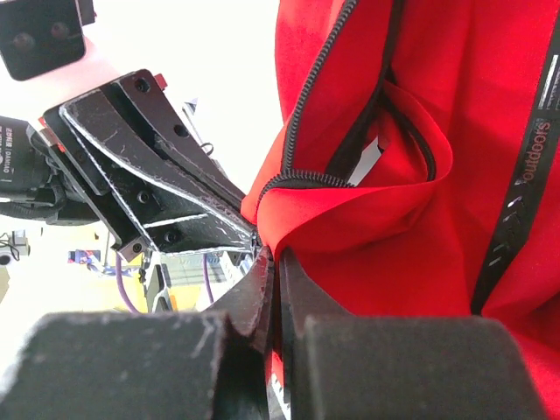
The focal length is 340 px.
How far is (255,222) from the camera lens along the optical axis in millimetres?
165

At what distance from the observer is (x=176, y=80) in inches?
27.41

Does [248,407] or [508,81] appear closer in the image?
[248,407]

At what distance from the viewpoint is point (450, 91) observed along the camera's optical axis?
0.200 metres

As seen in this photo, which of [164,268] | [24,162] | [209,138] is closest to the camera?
[24,162]

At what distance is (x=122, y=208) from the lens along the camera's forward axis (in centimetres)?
20.7

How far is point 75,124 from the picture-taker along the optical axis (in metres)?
0.170

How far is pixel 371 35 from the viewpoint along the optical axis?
6.45 inches

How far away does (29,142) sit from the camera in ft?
0.731

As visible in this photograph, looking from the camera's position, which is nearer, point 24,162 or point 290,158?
point 290,158

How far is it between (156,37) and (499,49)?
24.09 inches

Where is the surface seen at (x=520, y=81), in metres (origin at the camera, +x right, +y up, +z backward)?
(0.125, 0.068, -0.176)

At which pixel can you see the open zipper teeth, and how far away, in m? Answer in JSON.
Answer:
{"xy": [311, 79], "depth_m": 0.155}

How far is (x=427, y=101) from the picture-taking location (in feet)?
0.672

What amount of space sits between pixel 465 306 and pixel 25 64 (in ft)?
0.853

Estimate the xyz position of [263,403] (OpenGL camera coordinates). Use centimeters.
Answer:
(-0.4, -4.1, -7.2)

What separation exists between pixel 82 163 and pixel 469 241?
0.707 ft
